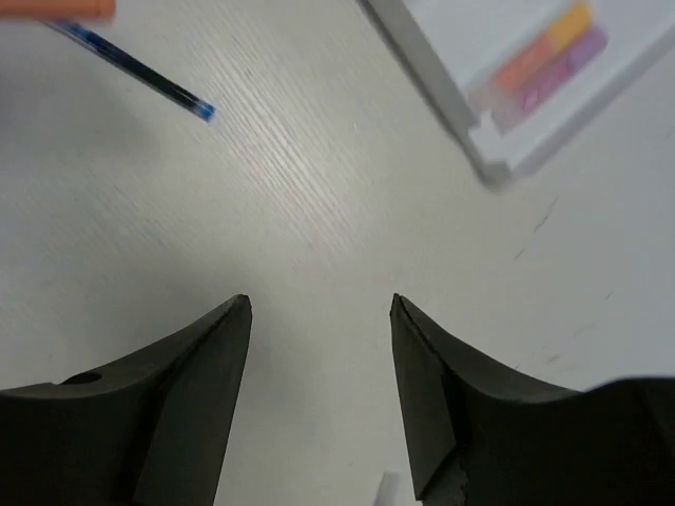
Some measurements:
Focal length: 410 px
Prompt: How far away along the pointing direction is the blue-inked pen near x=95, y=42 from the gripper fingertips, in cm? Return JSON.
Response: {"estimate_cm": 19.1}

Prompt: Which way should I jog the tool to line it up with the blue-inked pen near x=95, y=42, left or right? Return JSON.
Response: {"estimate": "left"}

